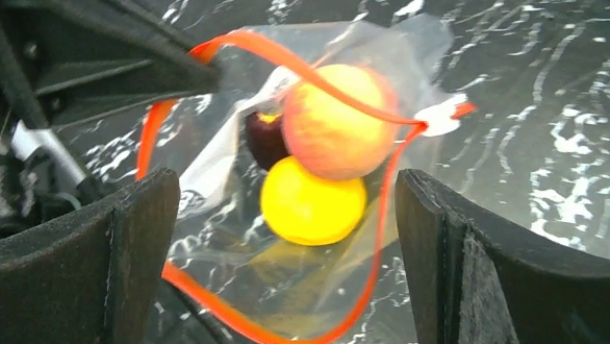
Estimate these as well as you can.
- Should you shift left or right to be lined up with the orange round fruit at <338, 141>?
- right
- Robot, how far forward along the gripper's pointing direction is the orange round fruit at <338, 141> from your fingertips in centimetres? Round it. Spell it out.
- nine centimetres
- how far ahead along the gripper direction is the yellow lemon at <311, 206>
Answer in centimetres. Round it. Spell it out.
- eight centimetres
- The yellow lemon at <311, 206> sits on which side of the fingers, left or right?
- right
